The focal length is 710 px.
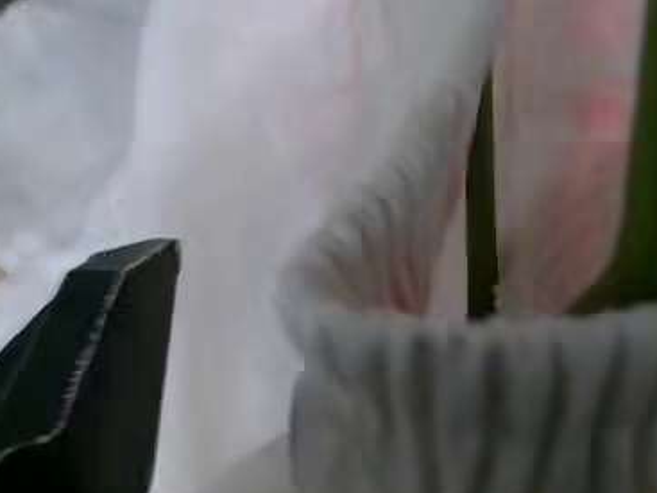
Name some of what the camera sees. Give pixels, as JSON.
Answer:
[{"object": "shorts", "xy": [323, 156]}]

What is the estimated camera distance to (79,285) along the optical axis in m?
0.08

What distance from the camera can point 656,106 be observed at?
90 millimetres

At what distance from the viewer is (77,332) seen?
0.07m

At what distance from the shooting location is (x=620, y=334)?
0.253ft

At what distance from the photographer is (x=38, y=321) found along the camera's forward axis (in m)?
0.07
